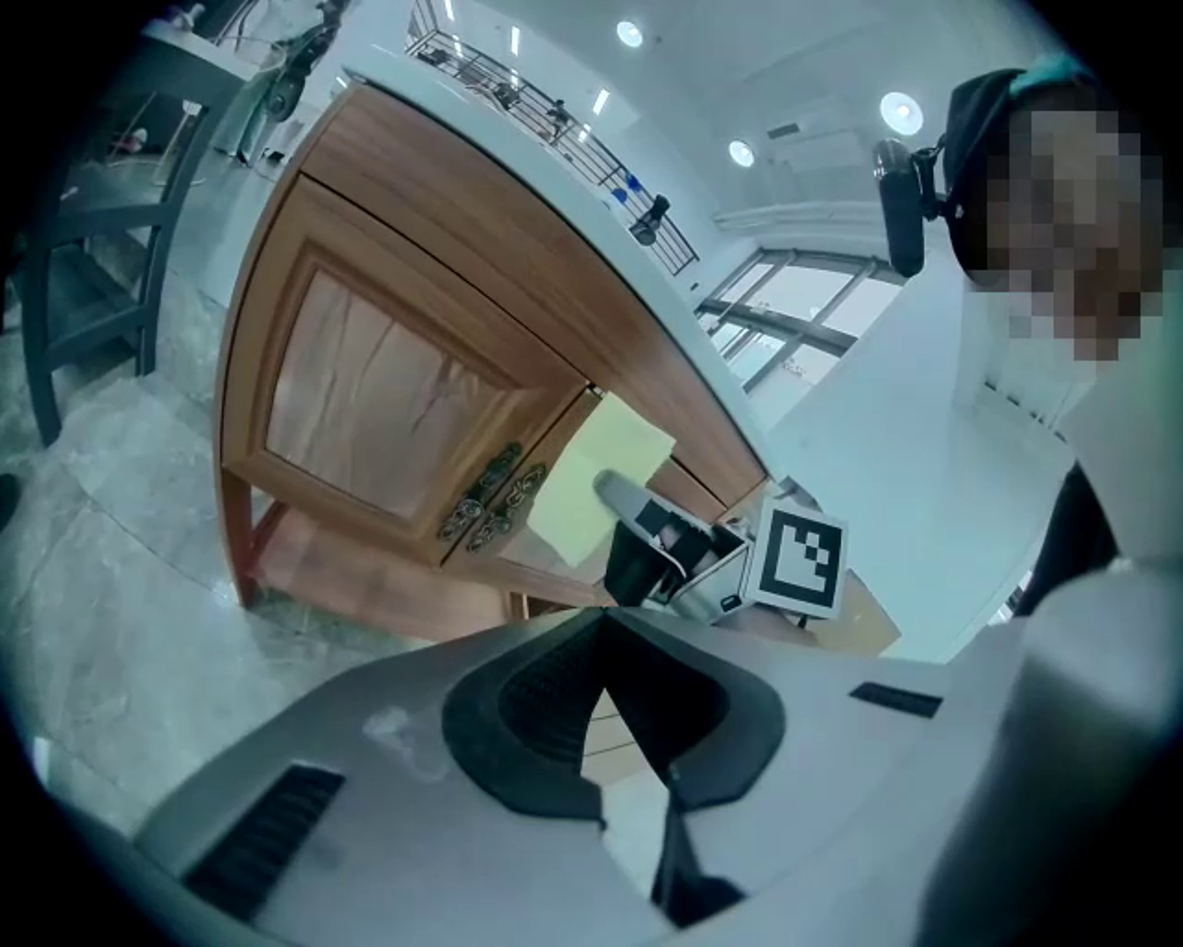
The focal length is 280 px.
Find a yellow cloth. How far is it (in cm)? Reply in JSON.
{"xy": [614, 439], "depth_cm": 23.7}
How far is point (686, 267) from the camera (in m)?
4.583
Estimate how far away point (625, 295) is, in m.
0.183
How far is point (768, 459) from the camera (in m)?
0.314
